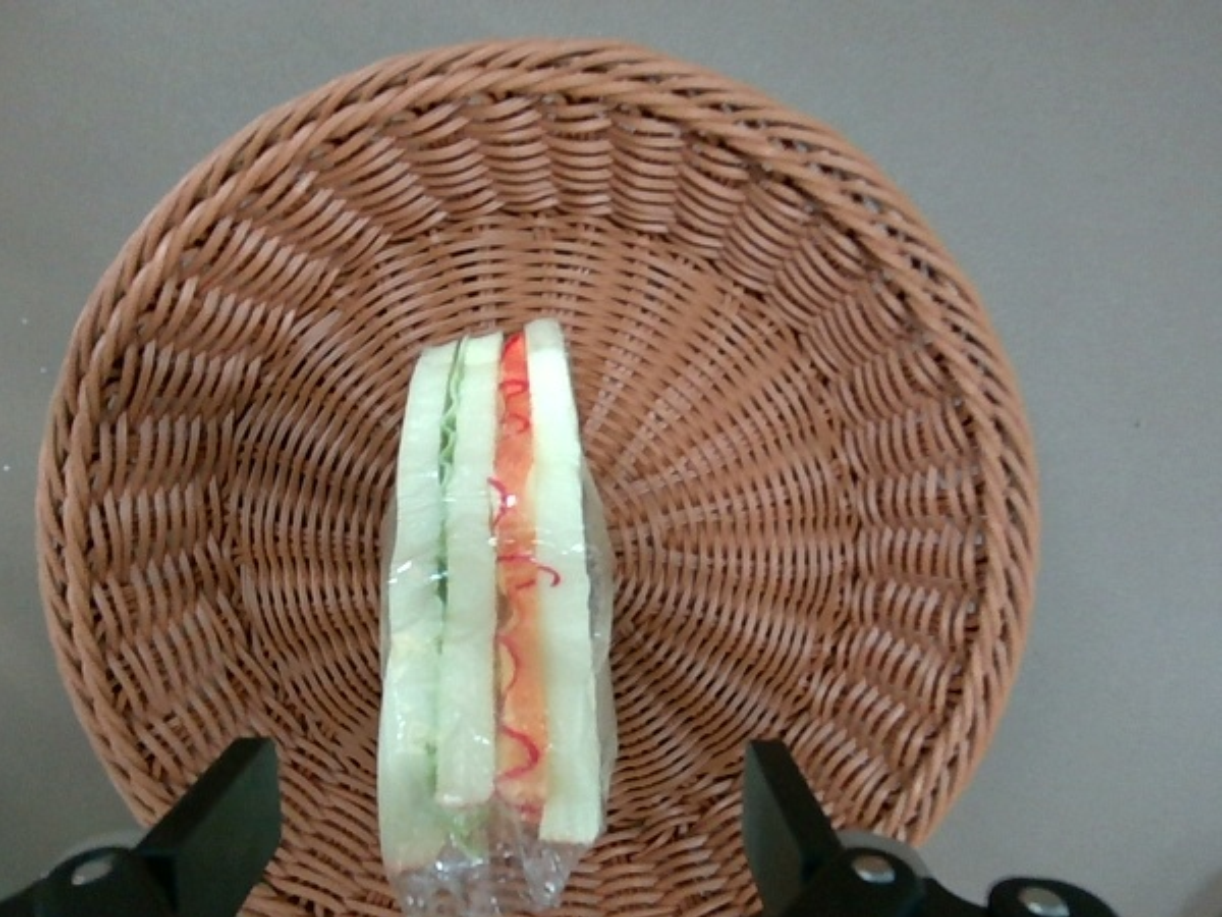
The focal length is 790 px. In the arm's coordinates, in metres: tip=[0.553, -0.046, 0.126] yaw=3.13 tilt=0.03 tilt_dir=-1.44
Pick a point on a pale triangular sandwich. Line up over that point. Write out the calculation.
Pale triangular sandwich: pixel (491, 655)
Spot straight below the gripper: (519, 739)
Gap right in the picture ≈ -0.007 m
Gap up in the picture ≈ 0.015 m
Picture right, in the arm's axes = (cos(yaw), sin(yaw)) = (cos(3.13), sin(3.13)) = (-1.000, 0.012)
Picture up, in the arm's axes = (-sin(yaw), cos(yaw)) = (-0.012, -1.000)
Move = gap right × picture right + gap up × picture up = -0.007 × (-1.000, 0.012) + 0.015 × (-0.012, -1.000) = (0.007, -0.015) m
New position = tip + move = (0.553, -0.046) + (0.007, -0.015) = (0.560, -0.061) m
Length of the move = √(0.007² + (-0.015)²) = 0.017 m
Lined up before the move (within 0.02 m)? 0.017 < 0.02, so yes
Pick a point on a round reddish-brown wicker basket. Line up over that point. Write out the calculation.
Round reddish-brown wicker basket: pixel (815, 512)
Spot straight below the gripper: (519, 739)
Gap right in the picture ≈ 0.094 m
Gap up in the picture ≈ 0.032 m
Picture right, in the arm's axes = (cos(yaw), sin(yaw)) = (cos(3.13), sin(3.13)) = (-1.000, 0.012)
Picture up, in the arm's axes = (-sin(yaw), cos(yaw)) = (-0.012, -1.000)
Move = gap right × picture right + gap up × picture up = 0.094 × (-1.000, 0.012) + 0.032 × (-0.012, -1.000) = (-0.094, -0.031) m
New position = tip + move = (0.553, -0.046) + (-0.094, -0.031) = (0.459, -0.077) m
Length of the move = √((-0.094)² + (-0.031)²) = 0.099 m
Lined up before the move (within 0.02 m)? 0.099 ≥ 0.02, so no
